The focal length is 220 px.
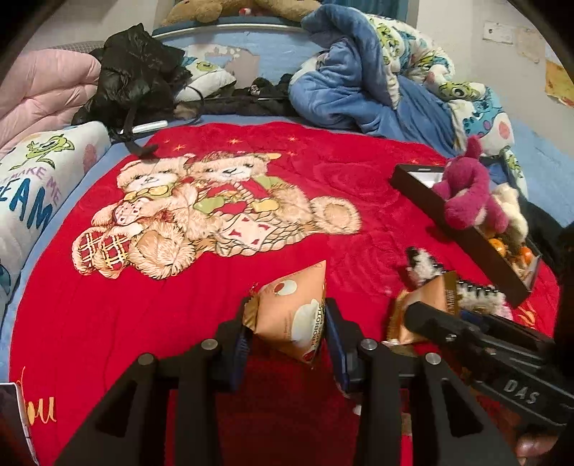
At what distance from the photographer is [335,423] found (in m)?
0.10

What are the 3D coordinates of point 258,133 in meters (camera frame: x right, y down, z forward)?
(-0.068, -0.265, 0.471)

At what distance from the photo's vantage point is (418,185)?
306 mm

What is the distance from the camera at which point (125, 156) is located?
0.36 meters

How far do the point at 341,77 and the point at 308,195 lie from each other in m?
0.60

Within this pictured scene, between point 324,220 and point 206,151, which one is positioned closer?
point 324,220

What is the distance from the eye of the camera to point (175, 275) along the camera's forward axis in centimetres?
16.1

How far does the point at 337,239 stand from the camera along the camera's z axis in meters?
0.23

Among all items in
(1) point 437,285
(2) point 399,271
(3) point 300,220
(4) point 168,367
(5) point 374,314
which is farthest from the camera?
(3) point 300,220

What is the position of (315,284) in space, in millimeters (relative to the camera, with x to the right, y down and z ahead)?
(13, 19, 104)

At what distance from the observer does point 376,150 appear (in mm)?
498

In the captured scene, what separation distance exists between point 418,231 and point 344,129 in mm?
565

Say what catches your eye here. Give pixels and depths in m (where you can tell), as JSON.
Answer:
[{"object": "magenta plush toy", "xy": [466, 200], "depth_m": 0.206}, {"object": "rumpled blue throw", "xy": [344, 89], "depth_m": 0.605}, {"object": "red blanket", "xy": [251, 395], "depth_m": 0.108}, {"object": "pink quilt", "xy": [43, 93]}, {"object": "long black tray", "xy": [476, 247], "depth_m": 0.224}, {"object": "triangular tan snack packet", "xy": [290, 315], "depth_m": 0.088}]

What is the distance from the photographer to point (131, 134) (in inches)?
18.42

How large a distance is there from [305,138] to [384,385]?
52.7cm

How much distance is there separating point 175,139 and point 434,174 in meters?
0.59

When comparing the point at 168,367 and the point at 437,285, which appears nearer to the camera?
the point at 168,367

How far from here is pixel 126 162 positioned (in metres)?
0.31
